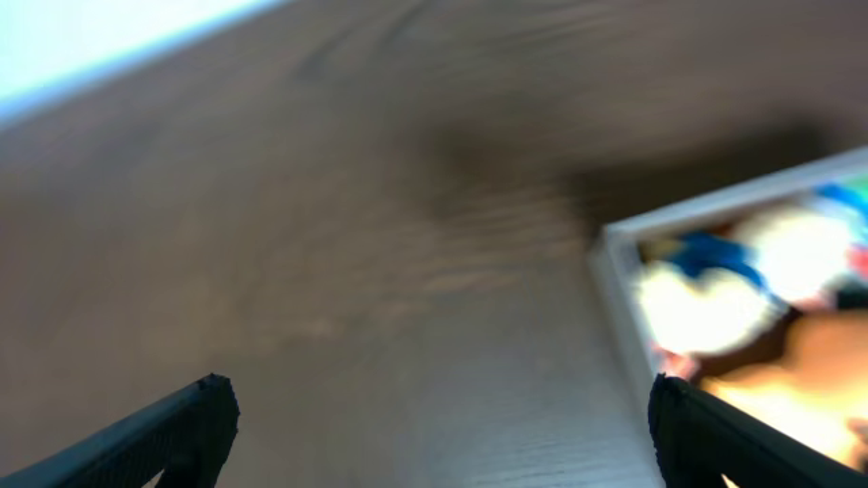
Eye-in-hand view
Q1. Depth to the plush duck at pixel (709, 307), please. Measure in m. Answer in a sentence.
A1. Along the camera's viewing axis, the plush duck at pixel (709, 307) is 0.310 m out.

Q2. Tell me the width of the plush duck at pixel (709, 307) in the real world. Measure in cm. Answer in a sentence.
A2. The breadth of the plush duck at pixel (709, 307) is about 8.4 cm.

